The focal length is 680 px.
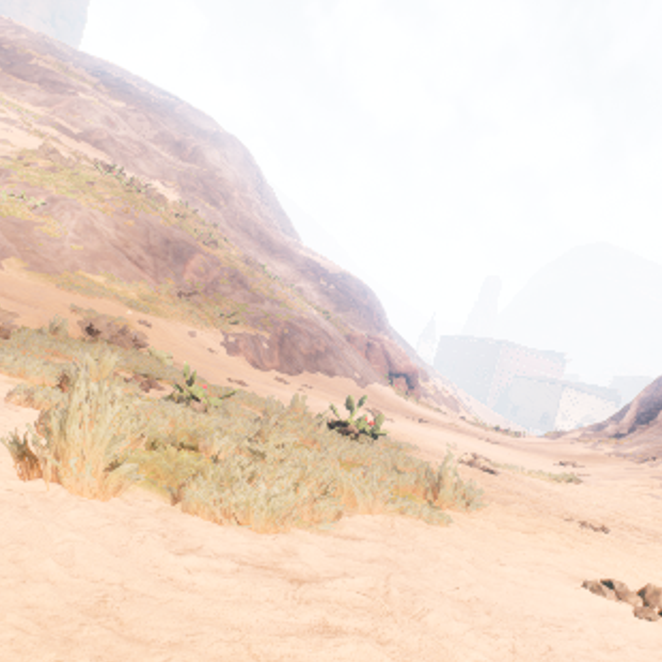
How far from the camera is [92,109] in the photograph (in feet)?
173

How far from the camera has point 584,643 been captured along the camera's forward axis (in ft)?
8.85

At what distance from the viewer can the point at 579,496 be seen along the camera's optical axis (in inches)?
390

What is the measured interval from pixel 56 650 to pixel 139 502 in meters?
1.49

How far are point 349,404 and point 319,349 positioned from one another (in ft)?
65.0

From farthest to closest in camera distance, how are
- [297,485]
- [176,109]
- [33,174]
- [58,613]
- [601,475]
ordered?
[176,109], [33,174], [601,475], [297,485], [58,613]

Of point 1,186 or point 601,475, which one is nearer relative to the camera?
point 601,475

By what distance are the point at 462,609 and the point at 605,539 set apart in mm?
3887

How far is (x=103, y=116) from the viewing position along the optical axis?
174ft

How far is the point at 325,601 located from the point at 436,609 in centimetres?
49

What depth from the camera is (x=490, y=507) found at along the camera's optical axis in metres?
5.70

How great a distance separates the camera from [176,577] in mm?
2291

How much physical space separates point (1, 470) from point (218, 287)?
24697mm

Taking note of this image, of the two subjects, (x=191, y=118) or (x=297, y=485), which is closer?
(x=297, y=485)

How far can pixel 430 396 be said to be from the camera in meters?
48.5

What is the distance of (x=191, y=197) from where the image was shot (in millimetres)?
51478

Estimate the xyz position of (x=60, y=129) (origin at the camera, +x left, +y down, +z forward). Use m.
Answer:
(17.45, -13.11, 46.82)

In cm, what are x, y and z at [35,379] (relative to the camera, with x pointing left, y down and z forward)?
(256, 44, 623)

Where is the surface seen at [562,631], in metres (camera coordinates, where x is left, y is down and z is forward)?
(-0.99, 1.28, 2.79)

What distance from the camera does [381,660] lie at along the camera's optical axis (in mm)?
1984

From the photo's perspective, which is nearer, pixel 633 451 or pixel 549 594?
pixel 549 594

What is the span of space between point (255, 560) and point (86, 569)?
750mm

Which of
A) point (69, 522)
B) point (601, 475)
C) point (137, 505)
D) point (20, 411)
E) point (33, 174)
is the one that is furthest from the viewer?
point (33, 174)
